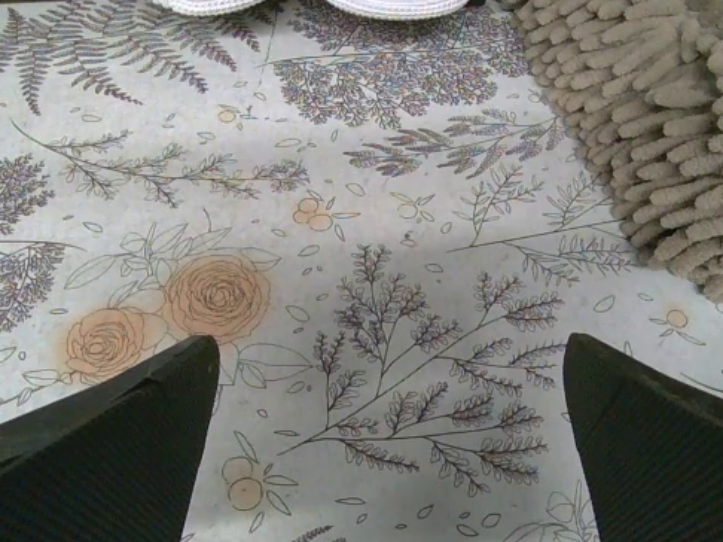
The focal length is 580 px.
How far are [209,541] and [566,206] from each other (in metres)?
0.184

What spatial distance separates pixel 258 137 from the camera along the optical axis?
25.4 centimetres

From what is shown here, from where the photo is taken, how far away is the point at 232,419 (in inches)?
7.58

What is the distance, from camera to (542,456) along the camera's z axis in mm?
190

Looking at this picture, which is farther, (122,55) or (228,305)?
(122,55)

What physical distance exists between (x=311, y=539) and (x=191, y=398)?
73 millimetres

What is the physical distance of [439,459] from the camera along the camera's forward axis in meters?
0.188

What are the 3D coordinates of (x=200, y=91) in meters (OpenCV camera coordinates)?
(-0.073, -0.081, 0.266)

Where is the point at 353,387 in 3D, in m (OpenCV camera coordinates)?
(-0.003, 0.040, 0.199)

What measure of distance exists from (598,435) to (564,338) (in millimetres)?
96

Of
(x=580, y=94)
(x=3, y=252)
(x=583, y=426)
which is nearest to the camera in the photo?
(x=583, y=426)

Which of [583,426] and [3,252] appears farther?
[3,252]

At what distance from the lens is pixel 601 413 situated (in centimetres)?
11.9

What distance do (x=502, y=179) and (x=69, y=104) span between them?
7.59 inches

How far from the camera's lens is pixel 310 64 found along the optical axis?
10.94 inches

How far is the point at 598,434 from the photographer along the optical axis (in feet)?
0.393

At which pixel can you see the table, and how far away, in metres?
[402,191], 0.242 metres

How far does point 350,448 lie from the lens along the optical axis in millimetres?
189
